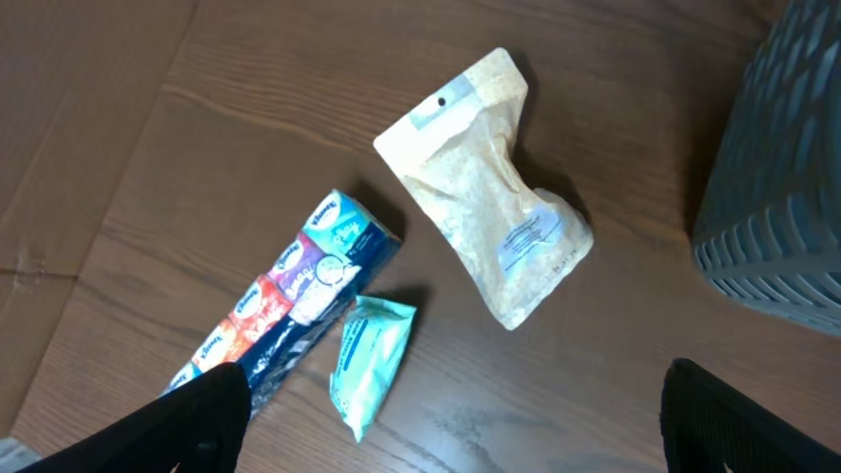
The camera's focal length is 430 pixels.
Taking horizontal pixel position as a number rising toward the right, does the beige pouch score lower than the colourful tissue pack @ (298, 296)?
No.

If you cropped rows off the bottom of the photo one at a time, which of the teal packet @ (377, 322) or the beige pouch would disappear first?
The teal packet.

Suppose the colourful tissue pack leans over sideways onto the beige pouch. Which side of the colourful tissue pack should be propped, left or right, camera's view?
Right.

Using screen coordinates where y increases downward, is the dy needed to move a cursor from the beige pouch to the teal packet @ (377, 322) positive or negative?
Positive.

